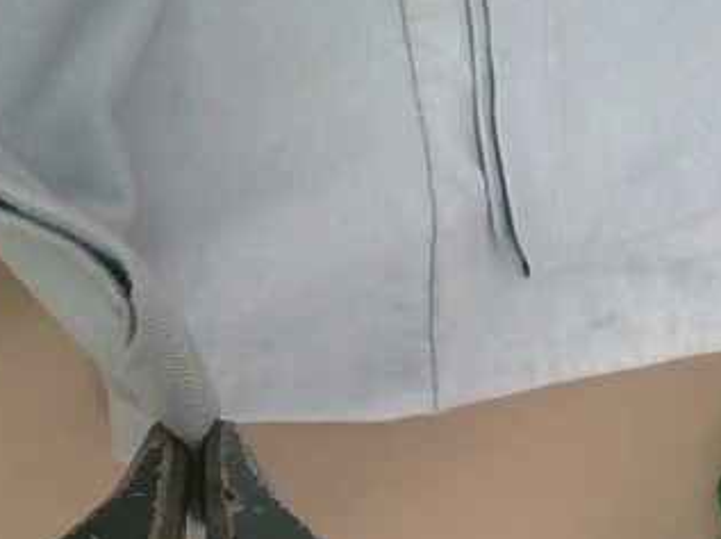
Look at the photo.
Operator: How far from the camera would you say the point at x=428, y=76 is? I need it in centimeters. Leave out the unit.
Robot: 23.5
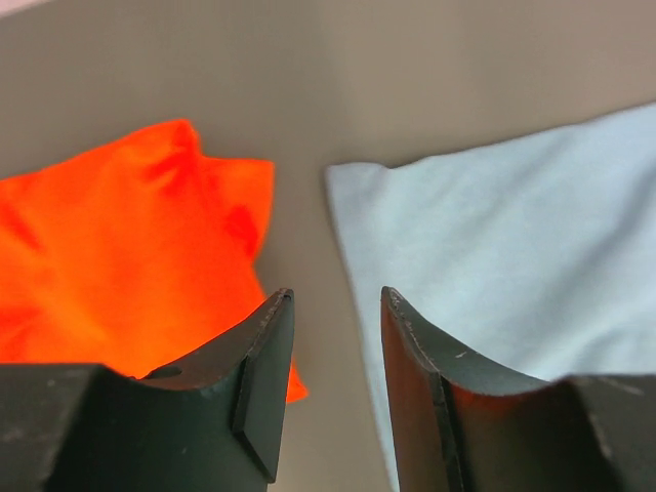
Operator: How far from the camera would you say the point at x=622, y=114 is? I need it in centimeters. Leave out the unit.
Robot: 25.4
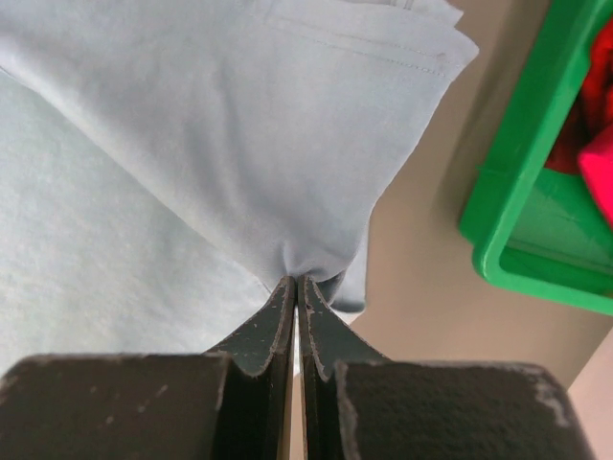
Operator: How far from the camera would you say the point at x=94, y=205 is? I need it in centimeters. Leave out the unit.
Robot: 24.4
